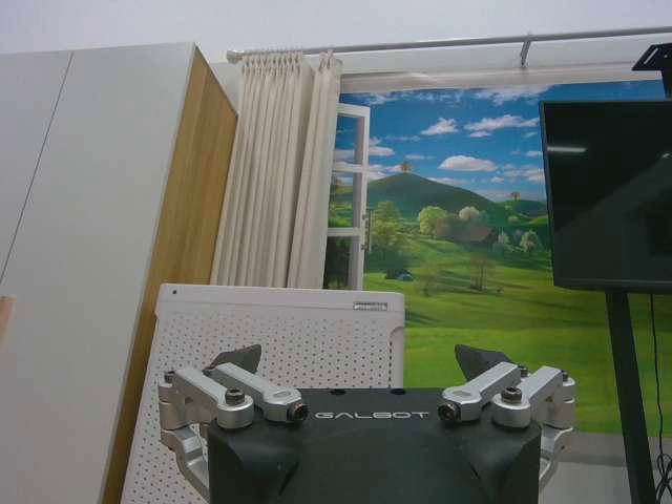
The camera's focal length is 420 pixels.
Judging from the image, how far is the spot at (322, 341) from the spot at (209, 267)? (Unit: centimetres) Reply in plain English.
The 3D distance between the spot at (322, 341) and the spot at (209, 267) comes to 63.4 centimetres.
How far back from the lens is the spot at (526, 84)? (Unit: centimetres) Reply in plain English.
The spot at (526, 84) lies at roughly 158.1 centimetres from the camera.
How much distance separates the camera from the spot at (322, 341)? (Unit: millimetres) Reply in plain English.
Measured from the camera, the spot at (322, 341) is 868 millimetres away.
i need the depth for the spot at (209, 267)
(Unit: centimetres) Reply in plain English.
Along the camera's viewing axis, the spot at (209, 267) is 134.8 centimetres out.
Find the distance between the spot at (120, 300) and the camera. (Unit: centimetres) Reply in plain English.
Seen from the camera, the spot at (120, 300) lies at a depth of 99.5 centimetres.
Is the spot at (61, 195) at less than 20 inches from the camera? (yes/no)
No.
